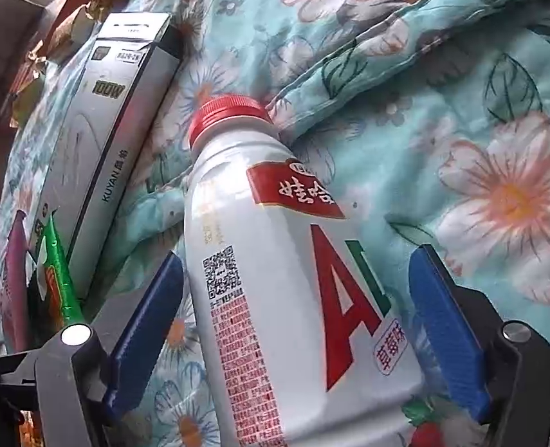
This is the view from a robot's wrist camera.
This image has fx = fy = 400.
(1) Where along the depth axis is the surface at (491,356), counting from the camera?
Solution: 71 mm
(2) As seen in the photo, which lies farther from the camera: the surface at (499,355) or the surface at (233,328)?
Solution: the surface at (233,328)
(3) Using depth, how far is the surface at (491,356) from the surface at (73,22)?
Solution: 499 mm
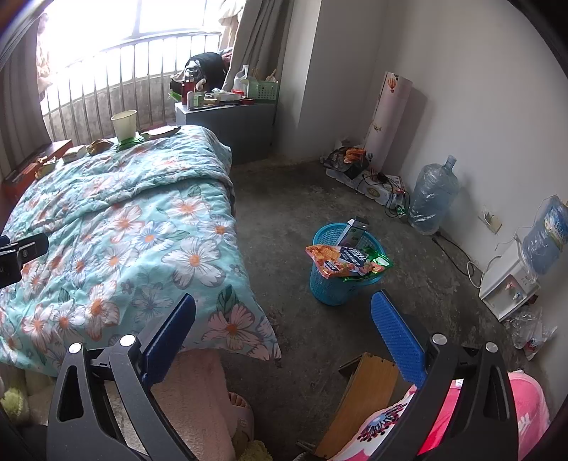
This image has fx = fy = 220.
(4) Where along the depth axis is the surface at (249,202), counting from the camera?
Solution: 1108 mm
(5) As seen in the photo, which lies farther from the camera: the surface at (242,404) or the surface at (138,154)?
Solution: the surface at (242,404)
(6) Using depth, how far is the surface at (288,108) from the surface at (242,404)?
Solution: 1545 mm
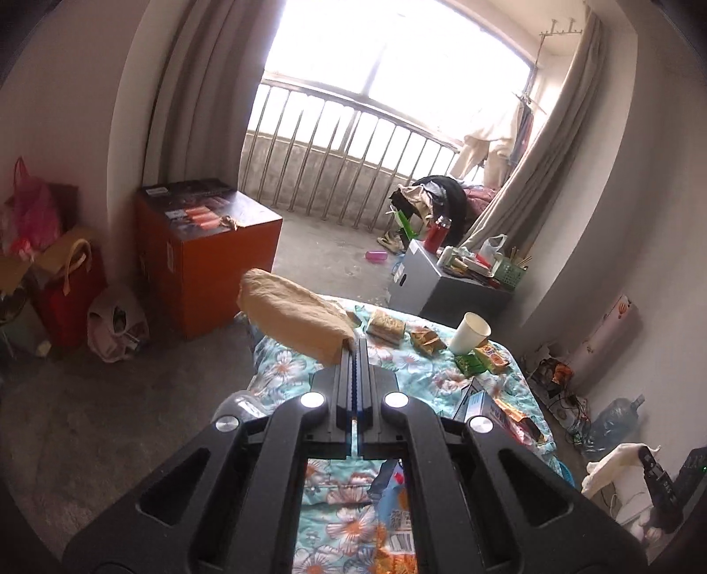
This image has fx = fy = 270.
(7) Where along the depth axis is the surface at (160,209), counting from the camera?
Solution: 764 mm
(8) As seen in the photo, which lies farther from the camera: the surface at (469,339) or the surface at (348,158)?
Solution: the surface at (348,158)
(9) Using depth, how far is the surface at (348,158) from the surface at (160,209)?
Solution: 1647 mm
